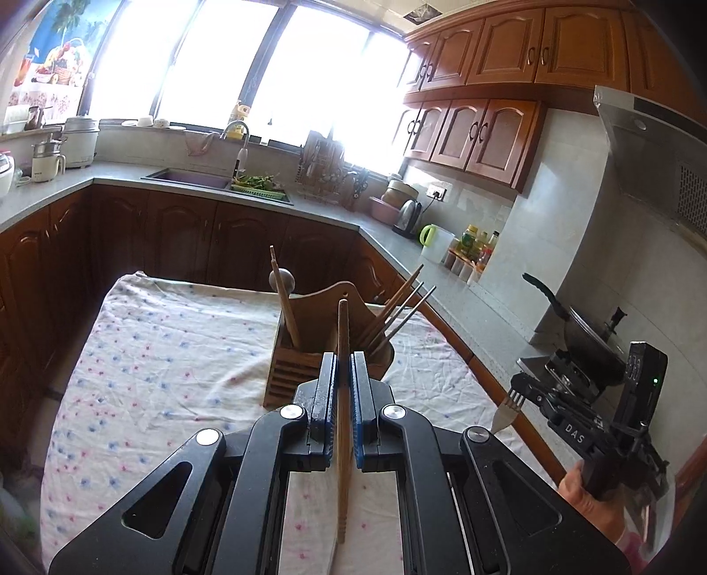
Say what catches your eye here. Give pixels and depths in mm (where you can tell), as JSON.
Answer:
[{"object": "sink", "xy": [190, 179]}, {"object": "wooden utensil holder", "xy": [287, 376], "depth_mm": 329}, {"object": "wooden chopstick", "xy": [343, 327], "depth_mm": 144}, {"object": "wok", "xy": [588, 336]}]

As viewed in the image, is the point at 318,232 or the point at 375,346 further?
the point at 318,232

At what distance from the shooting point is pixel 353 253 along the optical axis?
1.408 m

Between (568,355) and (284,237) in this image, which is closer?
(568,355)

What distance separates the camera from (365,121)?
1786 mm

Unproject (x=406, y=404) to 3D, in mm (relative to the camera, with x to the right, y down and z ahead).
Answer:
(117, 202, 445)

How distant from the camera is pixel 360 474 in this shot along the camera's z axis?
30.0 centimetres

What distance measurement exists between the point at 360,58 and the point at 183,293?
2.077 m

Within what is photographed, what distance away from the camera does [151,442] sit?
0.752 feet

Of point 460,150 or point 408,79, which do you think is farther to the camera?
point 408,79

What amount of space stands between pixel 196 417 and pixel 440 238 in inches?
47.28

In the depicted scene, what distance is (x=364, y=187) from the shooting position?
5.418 ft

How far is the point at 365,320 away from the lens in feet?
1.231

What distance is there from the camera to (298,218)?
50.56 inches

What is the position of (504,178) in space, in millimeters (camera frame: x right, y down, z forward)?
(653, -444, 877)

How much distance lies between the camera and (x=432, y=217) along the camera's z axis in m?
1.690

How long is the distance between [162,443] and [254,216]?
3.707ft

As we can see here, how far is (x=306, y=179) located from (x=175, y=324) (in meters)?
1.363
